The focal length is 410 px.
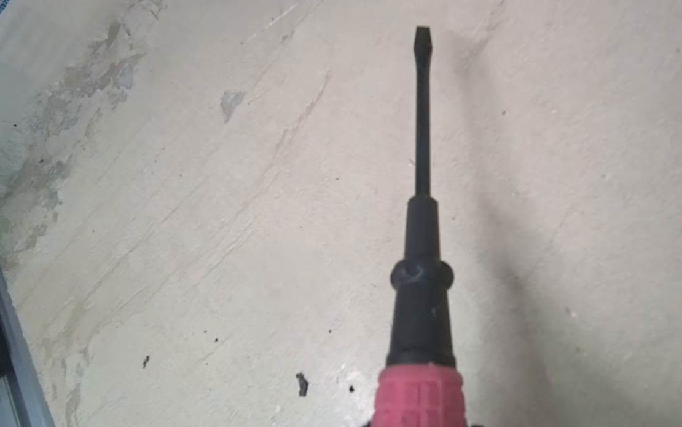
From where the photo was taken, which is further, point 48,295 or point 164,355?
point 48,295

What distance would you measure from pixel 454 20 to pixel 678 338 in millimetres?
132

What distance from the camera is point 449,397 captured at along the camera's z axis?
0.263ft

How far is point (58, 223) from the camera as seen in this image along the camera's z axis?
295 mm

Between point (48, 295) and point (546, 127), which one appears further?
point (48, 295)

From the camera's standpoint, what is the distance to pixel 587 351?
0.351 feet

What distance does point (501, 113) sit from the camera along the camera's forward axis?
0.465 feet

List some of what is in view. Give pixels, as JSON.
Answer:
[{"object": "screwdriver", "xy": [420, 304]}]

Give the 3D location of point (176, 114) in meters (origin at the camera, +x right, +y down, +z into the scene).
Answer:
(-0.089, -0.052, 0.256)

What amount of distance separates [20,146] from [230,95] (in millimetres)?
217

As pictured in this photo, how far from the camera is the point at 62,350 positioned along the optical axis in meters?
0.253

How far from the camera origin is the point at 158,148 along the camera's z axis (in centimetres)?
25.6

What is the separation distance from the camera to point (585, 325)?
0.109 meters

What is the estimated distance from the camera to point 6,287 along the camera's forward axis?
312 millimetres

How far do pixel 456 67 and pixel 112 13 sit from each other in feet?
0.942

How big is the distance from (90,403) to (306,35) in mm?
199

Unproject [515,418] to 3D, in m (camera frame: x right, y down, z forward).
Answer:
(0.051, 0.056, 0.113)

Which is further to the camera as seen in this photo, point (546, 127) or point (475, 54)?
point (475, 54)
